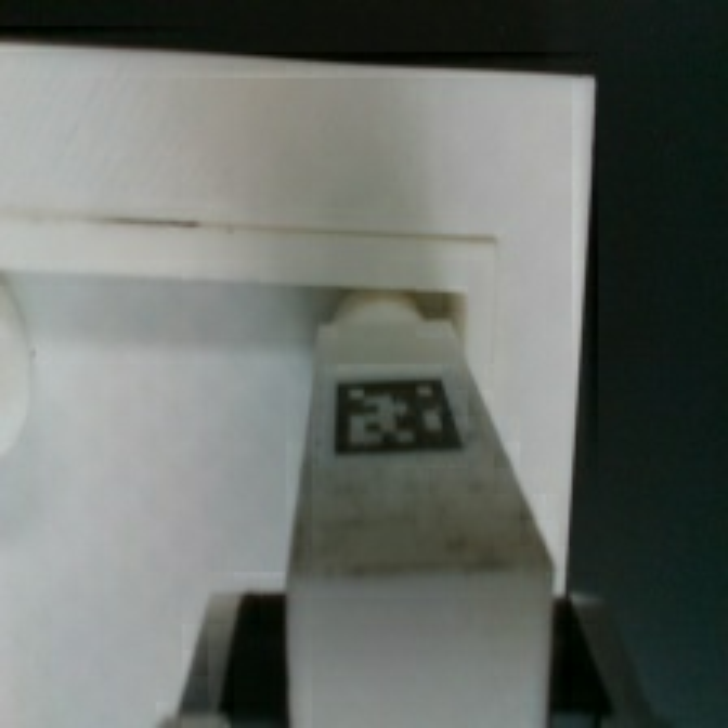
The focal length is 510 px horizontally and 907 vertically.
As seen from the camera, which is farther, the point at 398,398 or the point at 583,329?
the point at 583,329

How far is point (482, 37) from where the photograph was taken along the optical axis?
0.445ft

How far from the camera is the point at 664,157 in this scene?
141mm

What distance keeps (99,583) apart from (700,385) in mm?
179

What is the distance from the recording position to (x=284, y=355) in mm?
144

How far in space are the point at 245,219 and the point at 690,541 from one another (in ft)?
0.460

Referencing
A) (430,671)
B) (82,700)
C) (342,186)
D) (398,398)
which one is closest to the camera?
(430,671)

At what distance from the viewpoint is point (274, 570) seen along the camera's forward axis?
15.3 centimetres

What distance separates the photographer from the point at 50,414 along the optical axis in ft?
0.481

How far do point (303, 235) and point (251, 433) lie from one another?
0.047m

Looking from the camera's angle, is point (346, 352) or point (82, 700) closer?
point (346, 352)

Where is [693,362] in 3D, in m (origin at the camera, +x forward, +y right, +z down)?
(0.148, 0.093, 0.001)

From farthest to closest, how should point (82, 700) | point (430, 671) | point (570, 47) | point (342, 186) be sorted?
point (82, 700)
point (570, 47)
point (342, 186)
point (430, 671)

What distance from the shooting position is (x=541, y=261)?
11.6 cm

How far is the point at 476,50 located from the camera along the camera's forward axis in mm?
136

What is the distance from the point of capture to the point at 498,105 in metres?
0.111

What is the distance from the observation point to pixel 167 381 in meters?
0.145

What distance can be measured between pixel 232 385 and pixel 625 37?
11.9cm

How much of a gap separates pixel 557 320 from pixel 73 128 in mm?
109

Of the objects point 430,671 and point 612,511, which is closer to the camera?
point 430,671

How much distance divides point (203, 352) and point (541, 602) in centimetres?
10.8

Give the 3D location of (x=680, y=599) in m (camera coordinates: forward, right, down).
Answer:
(0.158, 0.096, 0.042)

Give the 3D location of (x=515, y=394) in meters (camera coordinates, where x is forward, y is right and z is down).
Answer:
(0.120, 0.034, 0.005)
